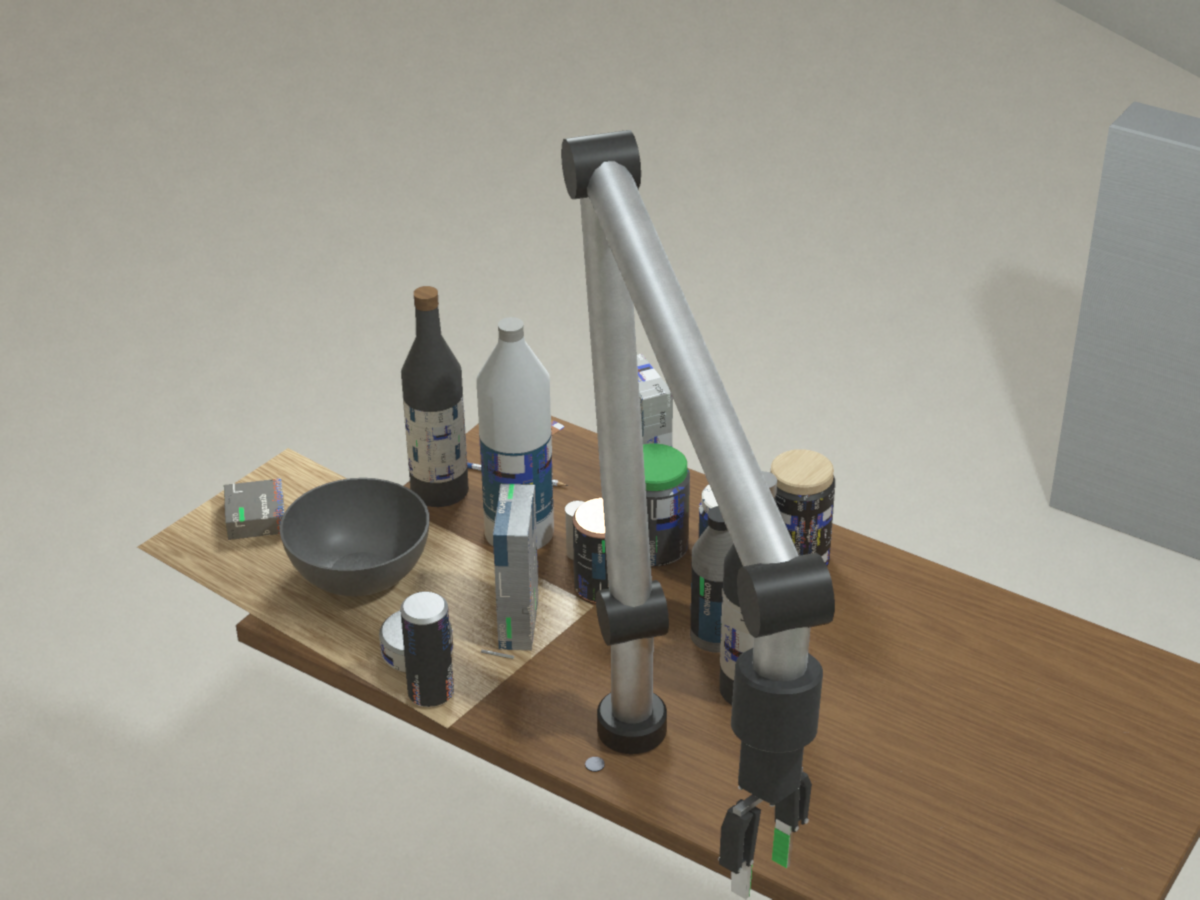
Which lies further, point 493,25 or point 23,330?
point 493,25

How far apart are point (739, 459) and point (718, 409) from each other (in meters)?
0.056

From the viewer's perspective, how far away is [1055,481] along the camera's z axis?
12.890 feet

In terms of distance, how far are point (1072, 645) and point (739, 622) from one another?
433 millimetres

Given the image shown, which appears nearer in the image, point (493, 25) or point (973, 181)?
point (973, 181)

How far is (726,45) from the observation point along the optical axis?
5.675 metres

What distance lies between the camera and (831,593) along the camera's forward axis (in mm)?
1637

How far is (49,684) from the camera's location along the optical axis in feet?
11.764

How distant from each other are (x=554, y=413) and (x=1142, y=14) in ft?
7.857

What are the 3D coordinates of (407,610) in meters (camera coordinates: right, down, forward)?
(-0.212, 0.177, 2.214)

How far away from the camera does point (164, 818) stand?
332.4cm

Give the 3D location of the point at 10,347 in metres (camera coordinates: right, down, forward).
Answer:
(-1.311, -0.228, 4.463)

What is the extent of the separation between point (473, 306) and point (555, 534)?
2109 mm

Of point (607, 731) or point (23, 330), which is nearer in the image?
point (607, 731)

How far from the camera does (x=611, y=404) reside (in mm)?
2022

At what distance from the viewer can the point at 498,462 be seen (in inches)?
95.47

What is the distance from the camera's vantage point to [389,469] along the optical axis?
4089mm
